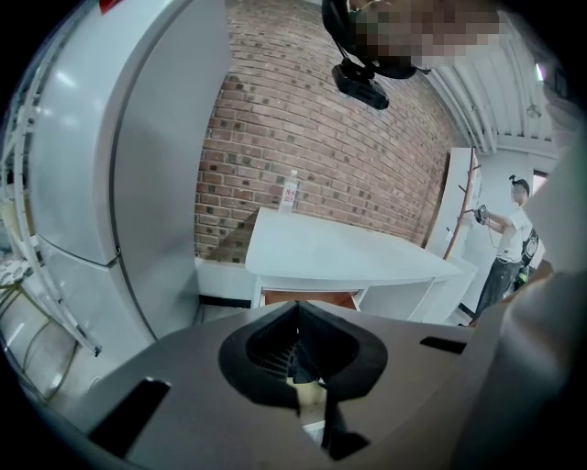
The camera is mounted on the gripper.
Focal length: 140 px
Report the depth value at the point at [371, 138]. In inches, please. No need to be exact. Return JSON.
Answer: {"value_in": 29}
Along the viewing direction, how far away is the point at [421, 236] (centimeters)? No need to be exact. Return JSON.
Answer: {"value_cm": 121}
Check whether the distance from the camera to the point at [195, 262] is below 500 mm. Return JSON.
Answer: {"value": false}
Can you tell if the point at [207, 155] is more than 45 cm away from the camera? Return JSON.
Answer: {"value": true}
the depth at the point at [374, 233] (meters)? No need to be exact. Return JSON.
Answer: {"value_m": 0.87}
